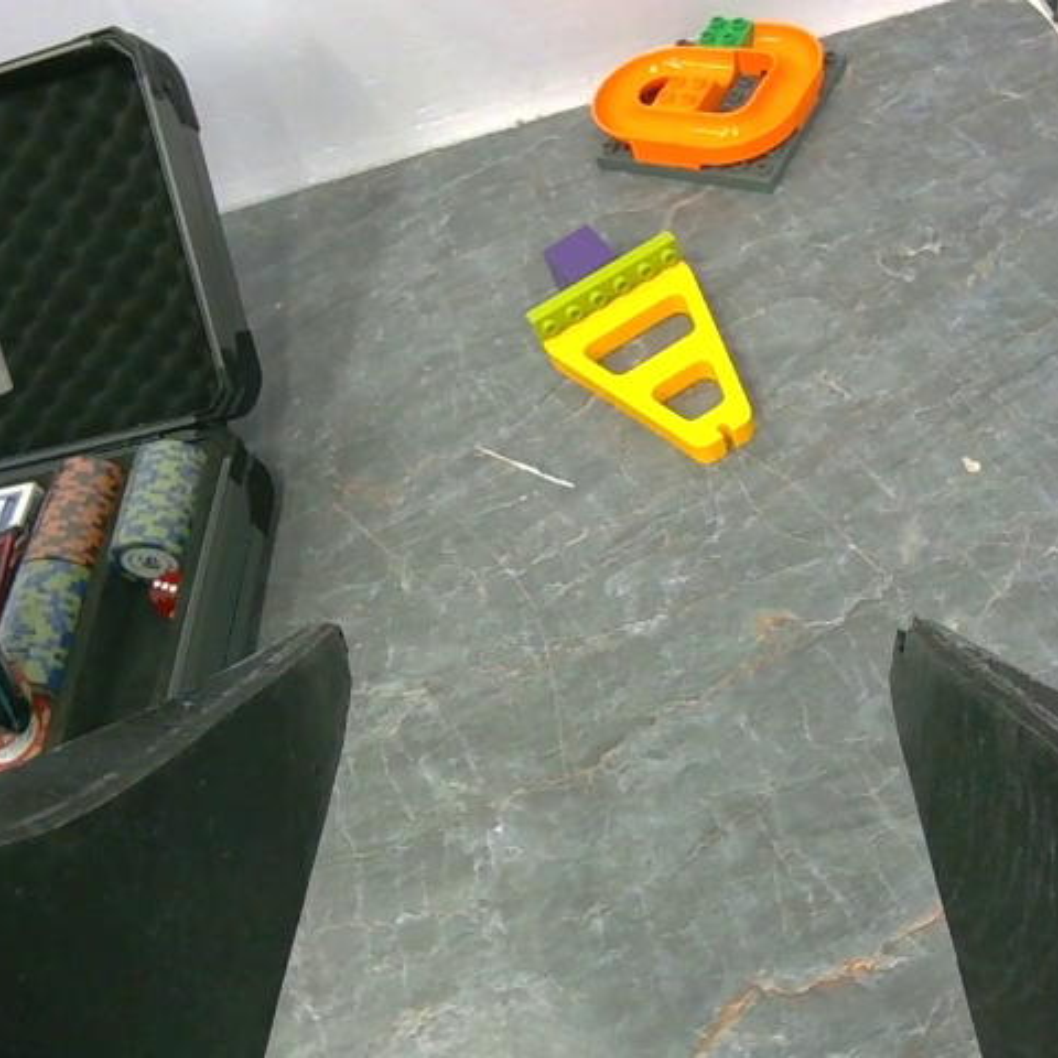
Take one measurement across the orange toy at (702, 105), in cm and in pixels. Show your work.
Real size ≈ 14.2 cm
Edges: (605, 132), (825, 73)
Apparent size = √((825 − 605)² + (132 − 73)²) = 228 px
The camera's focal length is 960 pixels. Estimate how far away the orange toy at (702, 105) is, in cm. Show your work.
Distance = focal length × real size / apparent size = 960 × 14.2 / 228 = 59.8 cm
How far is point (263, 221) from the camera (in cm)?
70.7
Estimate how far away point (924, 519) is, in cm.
44.7
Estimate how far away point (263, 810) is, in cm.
11.4
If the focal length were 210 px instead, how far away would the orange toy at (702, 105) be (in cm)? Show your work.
Distance = focal length × real size / apparent size = 210 × 14.2 / 228 = 13.1 cm
